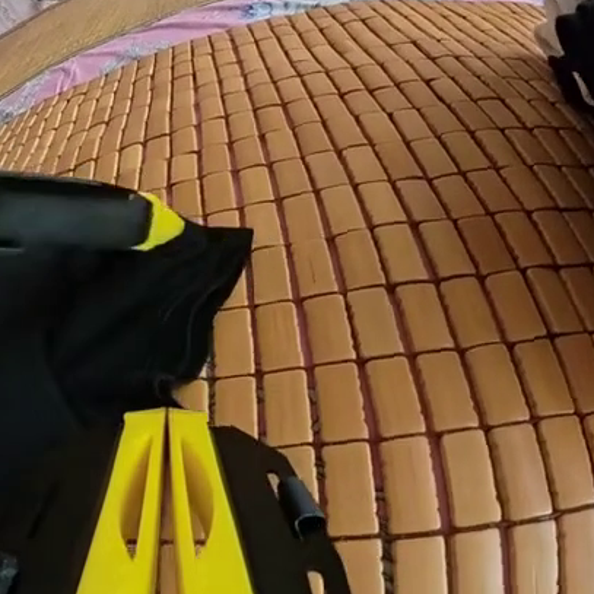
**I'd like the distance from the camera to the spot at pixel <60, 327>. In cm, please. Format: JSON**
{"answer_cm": 19.9}

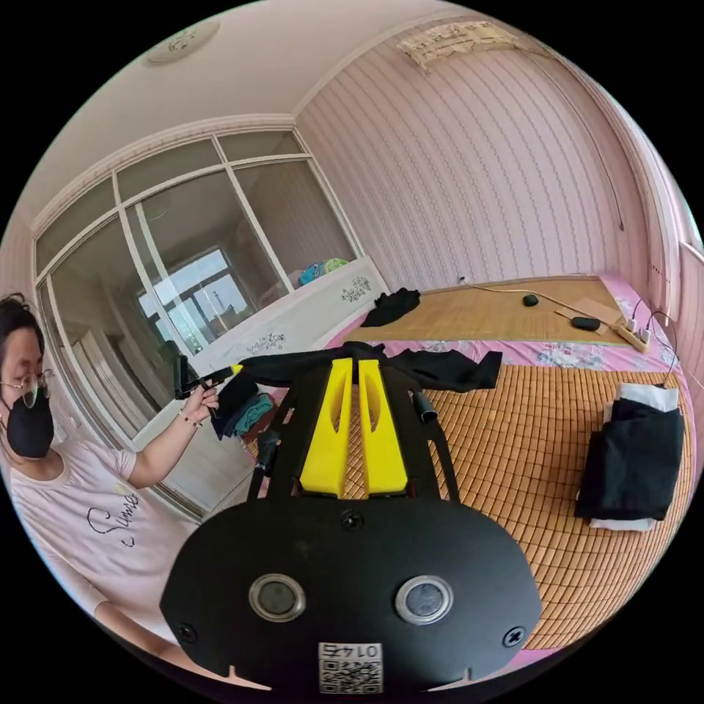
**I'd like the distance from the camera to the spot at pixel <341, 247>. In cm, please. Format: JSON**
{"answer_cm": 186.3}

